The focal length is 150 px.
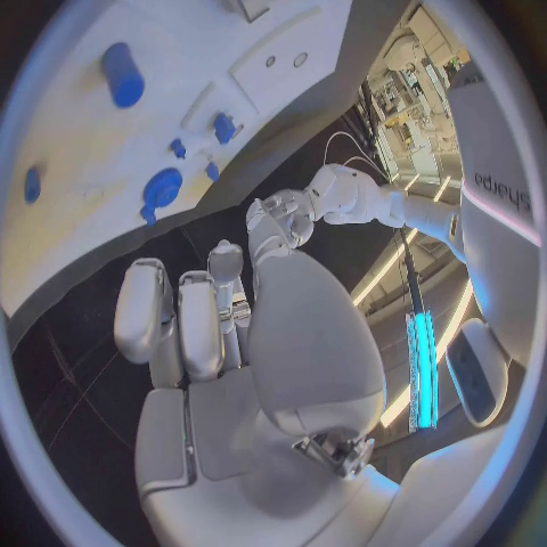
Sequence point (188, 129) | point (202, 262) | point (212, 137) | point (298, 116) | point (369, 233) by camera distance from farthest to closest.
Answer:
1. point (369, 233)
2. point (202, 262)
3. point (298, 116)
4. point (212, 137)
5. point (188, 129)

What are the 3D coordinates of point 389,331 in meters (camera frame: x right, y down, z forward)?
(2.225, 0.863, 2.252)

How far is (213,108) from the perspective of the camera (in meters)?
0.13

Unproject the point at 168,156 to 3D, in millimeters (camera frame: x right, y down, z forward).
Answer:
(-123, -114, 145)

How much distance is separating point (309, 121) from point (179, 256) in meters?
0.76

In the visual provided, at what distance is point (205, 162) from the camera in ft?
0.74

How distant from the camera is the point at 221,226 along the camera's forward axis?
91.5 centimetres

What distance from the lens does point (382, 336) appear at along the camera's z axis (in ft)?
7.52

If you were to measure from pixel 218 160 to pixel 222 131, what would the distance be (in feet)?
0.39

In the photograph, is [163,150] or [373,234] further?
[373,234]

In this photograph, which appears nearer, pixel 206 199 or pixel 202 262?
pixel 206 199

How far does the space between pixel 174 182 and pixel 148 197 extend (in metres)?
0.04

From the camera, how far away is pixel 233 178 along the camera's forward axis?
38.8 centimetres

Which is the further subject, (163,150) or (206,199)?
(206,199)

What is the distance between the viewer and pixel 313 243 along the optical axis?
3.762 ft

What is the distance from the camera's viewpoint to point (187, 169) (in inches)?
7.90

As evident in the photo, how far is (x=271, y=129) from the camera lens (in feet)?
0.91

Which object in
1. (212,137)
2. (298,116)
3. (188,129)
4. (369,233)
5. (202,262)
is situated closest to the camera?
(188,129)

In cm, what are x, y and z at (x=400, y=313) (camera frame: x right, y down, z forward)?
(251.5, 63.1, 225.8)

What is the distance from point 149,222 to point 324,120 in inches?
22.00

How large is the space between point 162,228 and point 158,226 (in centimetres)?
2.8

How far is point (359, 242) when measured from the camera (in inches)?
47.77
